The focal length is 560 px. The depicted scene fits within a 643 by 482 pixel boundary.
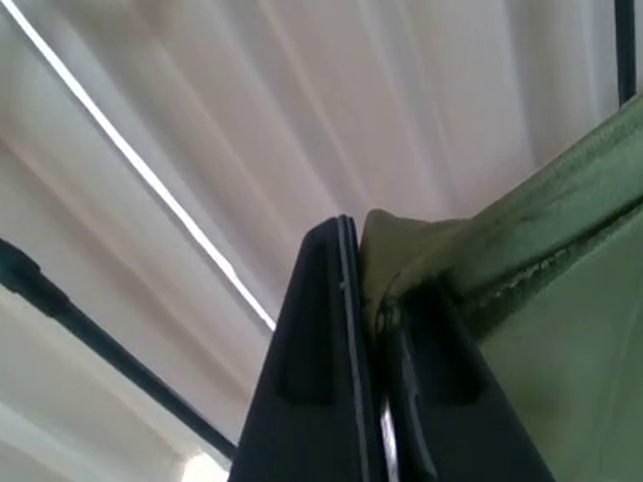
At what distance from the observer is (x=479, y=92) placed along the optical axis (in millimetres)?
1003

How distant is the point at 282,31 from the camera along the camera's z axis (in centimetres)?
80.0

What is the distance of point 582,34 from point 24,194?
3.206 ft

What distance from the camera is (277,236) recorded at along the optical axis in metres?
0.987

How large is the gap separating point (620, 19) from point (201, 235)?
0.871 meters

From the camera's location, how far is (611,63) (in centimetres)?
111.7

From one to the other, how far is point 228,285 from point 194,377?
0.231 m

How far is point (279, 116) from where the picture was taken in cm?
84.8

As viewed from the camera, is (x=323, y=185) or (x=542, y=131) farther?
(x=542, y=131)

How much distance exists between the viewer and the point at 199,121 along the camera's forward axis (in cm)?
81.5

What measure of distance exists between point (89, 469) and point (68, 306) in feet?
2.201

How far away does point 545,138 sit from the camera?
1145mm

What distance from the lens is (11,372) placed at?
87.2cm

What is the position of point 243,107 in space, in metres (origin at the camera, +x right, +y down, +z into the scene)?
(-0.117, -0.195, 0.824)

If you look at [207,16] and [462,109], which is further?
[462,109]

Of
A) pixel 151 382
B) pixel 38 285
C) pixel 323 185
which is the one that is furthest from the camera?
pixel 323 185

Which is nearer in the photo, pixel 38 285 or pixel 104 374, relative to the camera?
pixel 38 285

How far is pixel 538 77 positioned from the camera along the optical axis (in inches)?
41.23

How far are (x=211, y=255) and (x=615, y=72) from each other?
87.8 centimetres

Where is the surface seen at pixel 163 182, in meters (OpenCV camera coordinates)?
(-0.230, -0.085, 0.809)

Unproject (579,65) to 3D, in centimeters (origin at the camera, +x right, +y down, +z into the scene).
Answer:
(48.4, -33.2, 107.5)

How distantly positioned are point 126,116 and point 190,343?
1.545 ft

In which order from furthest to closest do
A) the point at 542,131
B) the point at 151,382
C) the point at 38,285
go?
the point at 542,131, the point at 151,382, the point at 38,285
